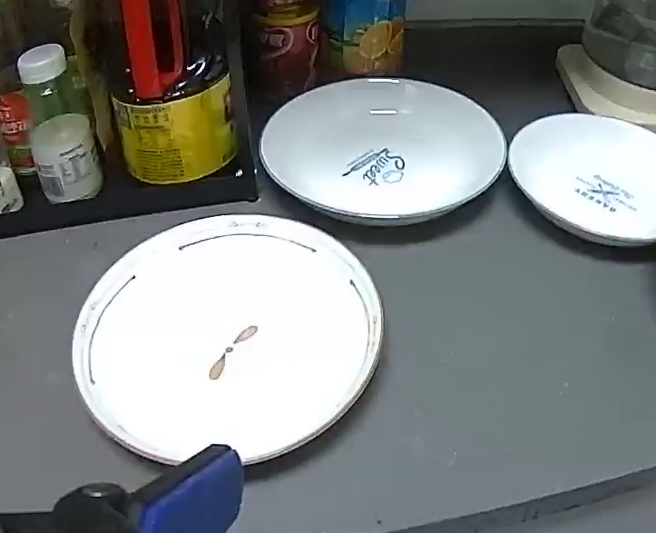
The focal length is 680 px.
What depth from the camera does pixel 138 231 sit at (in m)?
0.525

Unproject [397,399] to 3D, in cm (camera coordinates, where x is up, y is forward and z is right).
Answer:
(-8.1, 40.0, 4.1)

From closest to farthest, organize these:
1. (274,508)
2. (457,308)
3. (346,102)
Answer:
(274,508), (457,308), (346,102)

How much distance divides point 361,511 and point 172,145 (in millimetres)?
300

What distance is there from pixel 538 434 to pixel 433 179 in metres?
0.245

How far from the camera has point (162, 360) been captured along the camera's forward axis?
41.7 cm

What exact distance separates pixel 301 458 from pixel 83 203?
0.287 metres

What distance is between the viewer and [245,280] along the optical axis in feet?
1.508

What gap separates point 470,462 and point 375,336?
9.3 centimetres

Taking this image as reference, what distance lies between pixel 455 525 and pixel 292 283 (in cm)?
19.2

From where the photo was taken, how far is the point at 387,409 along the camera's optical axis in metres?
0.395

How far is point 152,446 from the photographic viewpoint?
0.357 meters

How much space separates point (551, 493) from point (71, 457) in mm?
288

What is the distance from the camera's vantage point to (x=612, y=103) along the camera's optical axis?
59.0 centimetres

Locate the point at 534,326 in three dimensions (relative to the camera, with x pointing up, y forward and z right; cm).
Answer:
(-4.0, 43.4, 13.9)

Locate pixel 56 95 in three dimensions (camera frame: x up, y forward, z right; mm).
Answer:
(133, 487, -219)

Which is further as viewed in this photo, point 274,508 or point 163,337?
point 163,337

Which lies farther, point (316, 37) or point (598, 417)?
point (316, 37)

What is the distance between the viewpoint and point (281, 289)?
452mm

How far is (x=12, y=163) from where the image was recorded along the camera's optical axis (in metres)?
0.541

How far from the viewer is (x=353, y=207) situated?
20.56 inches

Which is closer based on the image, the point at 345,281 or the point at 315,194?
the point at 345,281

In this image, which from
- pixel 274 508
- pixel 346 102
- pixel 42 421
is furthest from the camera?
pixel 346 102
